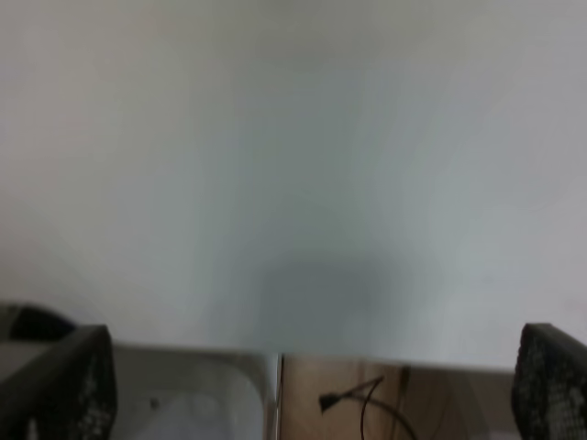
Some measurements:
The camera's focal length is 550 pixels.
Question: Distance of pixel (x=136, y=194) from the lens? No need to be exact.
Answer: around 31 centimeters

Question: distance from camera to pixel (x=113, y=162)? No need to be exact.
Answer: around 31 centimeters

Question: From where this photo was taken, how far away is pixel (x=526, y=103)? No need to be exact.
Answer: around 28 centimeters

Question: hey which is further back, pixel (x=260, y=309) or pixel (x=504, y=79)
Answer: pixel (x=260, y=309)

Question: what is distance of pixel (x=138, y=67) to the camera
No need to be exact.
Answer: around 29 centimeters

